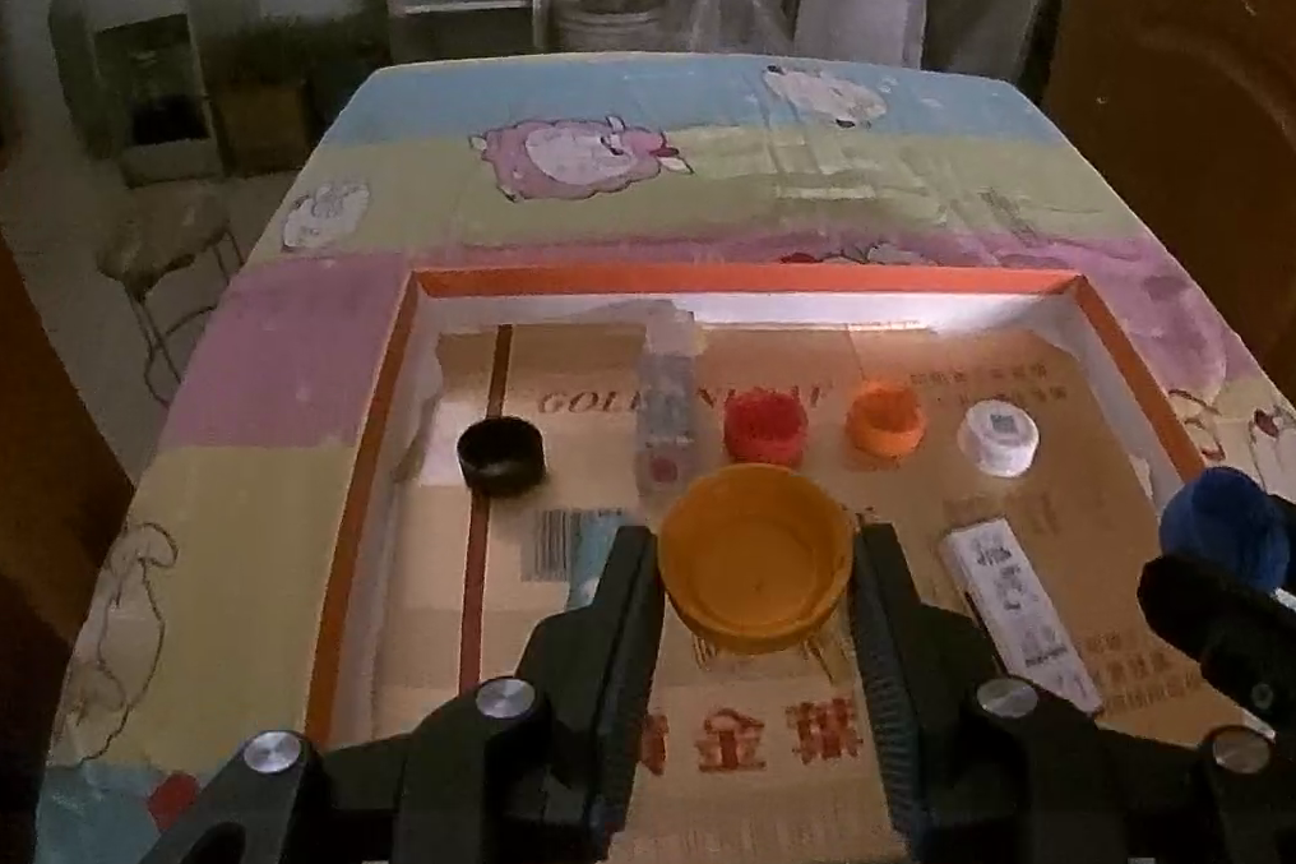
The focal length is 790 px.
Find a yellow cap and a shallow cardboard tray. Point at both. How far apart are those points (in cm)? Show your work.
Yellow cap: pixel (757, 555), depth ≈ 11.9 cm
Shallow cardboard tray: pixel (361, 463), depth ≈ 22.5 cm
Offset across the image ≈ 12.6 cm
Depth offset = 22.5 − 11.9 = 10.6 cm
Straight-line distance = √(offset across the image² + depth offset²) = √(12.6² + 10.6²) = 16.5 cm
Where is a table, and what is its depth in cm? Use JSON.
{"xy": [259, 349], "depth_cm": 29.2}
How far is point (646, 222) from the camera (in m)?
0.394
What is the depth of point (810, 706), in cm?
21.2
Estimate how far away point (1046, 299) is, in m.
0.346
